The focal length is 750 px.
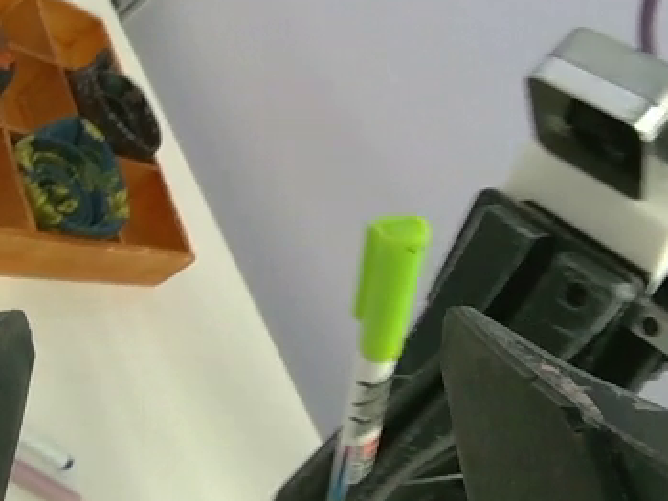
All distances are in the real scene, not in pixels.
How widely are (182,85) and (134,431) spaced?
0.48m

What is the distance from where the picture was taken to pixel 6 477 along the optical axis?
128mm

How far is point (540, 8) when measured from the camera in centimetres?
71.3

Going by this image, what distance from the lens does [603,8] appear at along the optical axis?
69.2cm

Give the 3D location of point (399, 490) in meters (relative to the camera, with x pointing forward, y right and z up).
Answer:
(0.232, 0.019, -0.073)

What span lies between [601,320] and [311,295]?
1.919 ft

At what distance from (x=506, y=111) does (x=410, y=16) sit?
5.48 inches

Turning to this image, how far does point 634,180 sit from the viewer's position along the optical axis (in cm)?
23.1

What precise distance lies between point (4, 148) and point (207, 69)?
414mm

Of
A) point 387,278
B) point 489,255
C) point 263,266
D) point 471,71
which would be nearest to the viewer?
point 387,278

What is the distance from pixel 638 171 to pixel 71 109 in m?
0.45

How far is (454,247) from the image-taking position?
0.26m

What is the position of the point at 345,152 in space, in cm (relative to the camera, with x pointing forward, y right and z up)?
(78.6, 1.0, 10.3)

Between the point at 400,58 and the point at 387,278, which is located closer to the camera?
the point at 387,278

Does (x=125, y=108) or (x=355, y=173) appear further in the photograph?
(x=355, y=173)

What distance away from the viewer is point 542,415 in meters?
0.10

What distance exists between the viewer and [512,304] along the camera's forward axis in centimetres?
24.5

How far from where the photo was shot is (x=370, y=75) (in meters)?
0.78

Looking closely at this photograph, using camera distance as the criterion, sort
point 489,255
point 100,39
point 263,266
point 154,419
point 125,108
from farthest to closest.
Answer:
point 263,266, point 100,39, point 125,108, point 154,419, point 489,255

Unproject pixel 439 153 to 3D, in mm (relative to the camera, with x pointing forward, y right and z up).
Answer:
(749, 101, 95)

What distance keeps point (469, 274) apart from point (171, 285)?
0.44 meters

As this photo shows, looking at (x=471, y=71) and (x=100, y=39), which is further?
(x=471, y=71)

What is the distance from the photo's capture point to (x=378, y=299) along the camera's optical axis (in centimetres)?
17.5
